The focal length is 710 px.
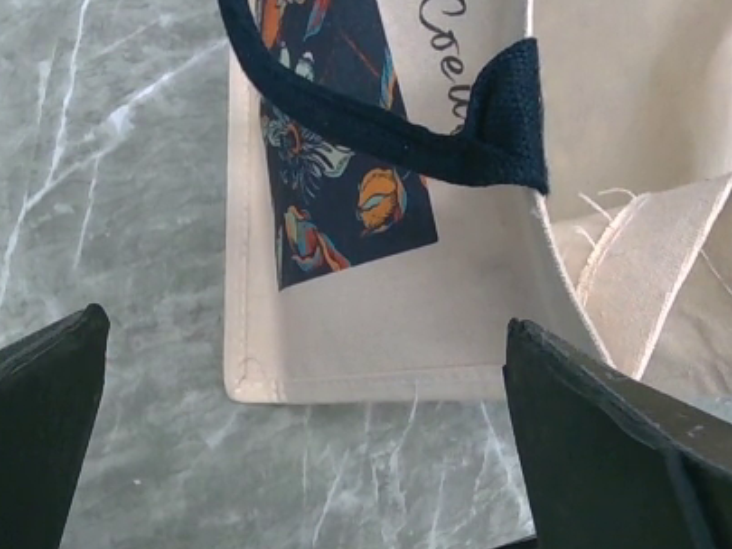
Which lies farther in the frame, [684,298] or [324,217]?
[324,217]

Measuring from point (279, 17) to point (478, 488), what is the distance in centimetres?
29.4

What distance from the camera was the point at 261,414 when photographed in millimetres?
371

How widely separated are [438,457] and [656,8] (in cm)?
26.1

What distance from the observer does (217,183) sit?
0.379 metres

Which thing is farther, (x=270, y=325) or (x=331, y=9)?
(x=270, y=325)

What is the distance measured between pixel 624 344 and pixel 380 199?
104mm

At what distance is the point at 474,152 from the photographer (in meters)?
0.170

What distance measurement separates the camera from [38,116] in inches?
13.42

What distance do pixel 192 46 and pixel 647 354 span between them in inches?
12.18

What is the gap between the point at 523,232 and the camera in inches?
7.12

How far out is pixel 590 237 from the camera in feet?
0.638

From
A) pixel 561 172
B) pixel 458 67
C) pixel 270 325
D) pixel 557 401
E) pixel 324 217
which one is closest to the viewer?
pixel 557 401

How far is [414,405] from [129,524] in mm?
168

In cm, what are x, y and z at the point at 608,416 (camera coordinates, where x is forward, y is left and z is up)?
(9.6, -3.2, -1.9)

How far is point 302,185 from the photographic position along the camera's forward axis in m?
0.286

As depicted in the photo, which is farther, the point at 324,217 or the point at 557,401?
the point at 324,217

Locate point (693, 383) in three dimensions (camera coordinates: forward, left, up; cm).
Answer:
(24.6, -11.1, -3.7)

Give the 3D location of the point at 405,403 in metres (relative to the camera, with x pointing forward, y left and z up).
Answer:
(0.413, -0.022, -0.074)

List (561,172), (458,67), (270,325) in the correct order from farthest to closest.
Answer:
(270,325) > (561,172) > (458,67)

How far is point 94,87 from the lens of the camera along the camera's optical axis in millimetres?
356

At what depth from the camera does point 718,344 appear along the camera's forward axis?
8.96 inches

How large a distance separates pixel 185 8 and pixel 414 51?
0.768ft
